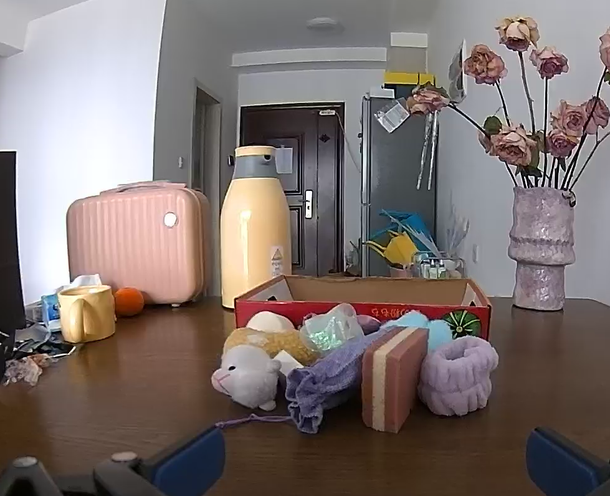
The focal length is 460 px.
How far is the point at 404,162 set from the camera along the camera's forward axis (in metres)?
3.39

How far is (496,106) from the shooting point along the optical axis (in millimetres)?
1835

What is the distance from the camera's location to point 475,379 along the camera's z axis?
0.38m

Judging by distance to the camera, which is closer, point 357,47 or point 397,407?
point 397,407

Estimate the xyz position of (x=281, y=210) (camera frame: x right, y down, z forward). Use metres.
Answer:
(-0.045, -0.072, 0.895)

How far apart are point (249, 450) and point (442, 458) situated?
15.2cm

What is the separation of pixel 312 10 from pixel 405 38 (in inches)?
34.56

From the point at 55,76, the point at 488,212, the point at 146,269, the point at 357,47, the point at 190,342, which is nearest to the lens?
the point at 190,342

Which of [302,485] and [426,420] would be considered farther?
[426,420]

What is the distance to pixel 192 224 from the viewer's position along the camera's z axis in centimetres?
90.4

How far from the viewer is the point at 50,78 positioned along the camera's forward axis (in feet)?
10.16

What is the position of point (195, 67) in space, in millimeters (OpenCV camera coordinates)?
(-990, -1599, 3795)

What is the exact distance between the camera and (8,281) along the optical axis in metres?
0.70

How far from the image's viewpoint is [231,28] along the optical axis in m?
4.07

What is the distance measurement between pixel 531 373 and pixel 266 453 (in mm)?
328

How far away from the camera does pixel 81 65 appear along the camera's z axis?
3059 mm

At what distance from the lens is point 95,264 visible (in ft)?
2.97

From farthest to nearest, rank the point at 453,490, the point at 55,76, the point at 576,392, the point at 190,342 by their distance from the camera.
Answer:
the point at 55,76 > the point at 190,342 > the point at 576,392 > the point at 453,490

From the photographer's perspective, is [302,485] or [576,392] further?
[576,392]

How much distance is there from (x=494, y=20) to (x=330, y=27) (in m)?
2.69

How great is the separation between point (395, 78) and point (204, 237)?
9.982 feet

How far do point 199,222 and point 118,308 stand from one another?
0.23 m

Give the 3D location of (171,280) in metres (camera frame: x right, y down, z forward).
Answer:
(-0.269, 0.058, 0.906)
